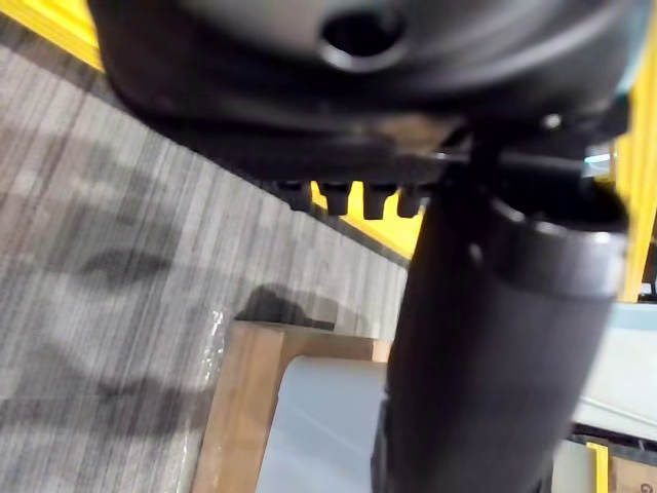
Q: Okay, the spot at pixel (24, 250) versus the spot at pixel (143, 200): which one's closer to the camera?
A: The spot at pixel (24, 250)
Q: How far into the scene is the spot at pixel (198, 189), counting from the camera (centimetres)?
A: 68cm
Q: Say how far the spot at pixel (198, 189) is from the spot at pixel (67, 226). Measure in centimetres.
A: 24cm
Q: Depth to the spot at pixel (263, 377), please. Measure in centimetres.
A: 61cm
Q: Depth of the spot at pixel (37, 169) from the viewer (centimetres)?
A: 50cm
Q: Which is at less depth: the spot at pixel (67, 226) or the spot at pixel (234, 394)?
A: The spot at pixel (67, 226)
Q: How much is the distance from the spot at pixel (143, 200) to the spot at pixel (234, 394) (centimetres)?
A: 44cm
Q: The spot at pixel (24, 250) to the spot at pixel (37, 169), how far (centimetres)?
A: 13cm
